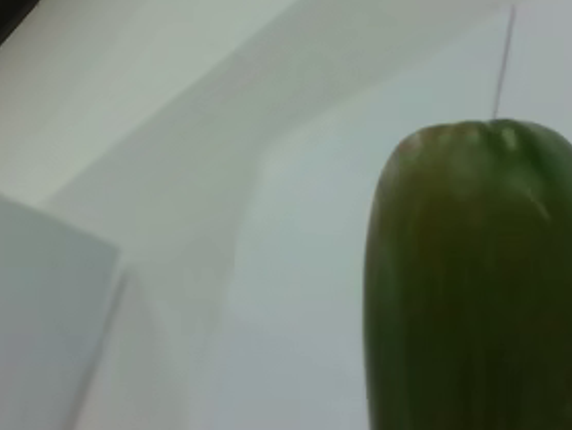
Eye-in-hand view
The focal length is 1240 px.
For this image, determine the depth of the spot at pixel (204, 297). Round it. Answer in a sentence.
The depth is 1.4 m.
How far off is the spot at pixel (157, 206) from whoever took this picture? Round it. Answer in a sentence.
It's about 1.7 m away.
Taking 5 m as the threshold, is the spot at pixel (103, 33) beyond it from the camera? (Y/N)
N
